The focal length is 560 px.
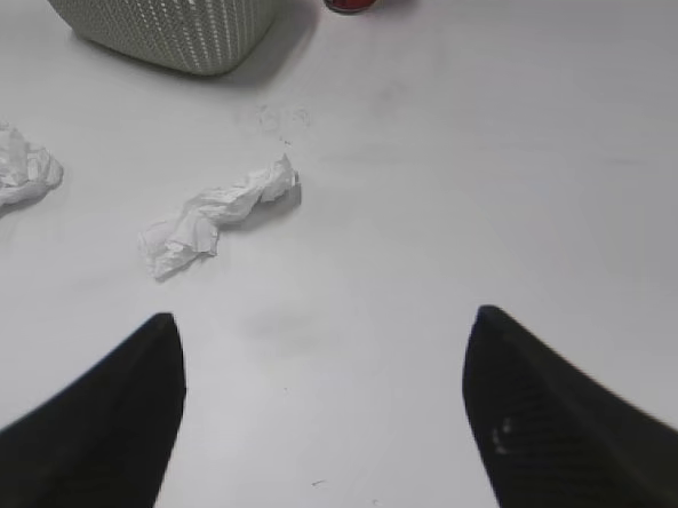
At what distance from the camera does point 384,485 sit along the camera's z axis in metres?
0.30

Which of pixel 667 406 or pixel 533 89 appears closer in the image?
pixel 667 406

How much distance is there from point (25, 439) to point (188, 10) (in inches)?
15.32

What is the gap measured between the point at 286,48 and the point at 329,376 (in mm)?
296

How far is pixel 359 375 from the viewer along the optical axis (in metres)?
0.33

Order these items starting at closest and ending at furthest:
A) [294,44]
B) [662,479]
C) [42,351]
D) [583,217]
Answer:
[662,479] → [42,351] → [583,217] → [294,44]

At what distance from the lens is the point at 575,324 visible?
346mm

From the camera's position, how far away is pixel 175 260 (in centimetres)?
37.4

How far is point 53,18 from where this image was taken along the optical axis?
1.710 feet

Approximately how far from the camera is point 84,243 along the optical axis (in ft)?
1.28

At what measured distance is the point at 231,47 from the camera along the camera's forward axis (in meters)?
0.44

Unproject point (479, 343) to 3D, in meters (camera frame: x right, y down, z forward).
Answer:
(0.028, 0.018, 0.112)

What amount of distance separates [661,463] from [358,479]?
258 mm

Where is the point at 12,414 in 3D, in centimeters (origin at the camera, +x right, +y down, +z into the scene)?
(-19.1, 9.4, 33.1)

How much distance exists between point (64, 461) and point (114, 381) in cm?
2.1

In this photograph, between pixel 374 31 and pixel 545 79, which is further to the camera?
pixel 374 31

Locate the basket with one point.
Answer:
(169, 20)

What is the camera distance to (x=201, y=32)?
41.7 cm
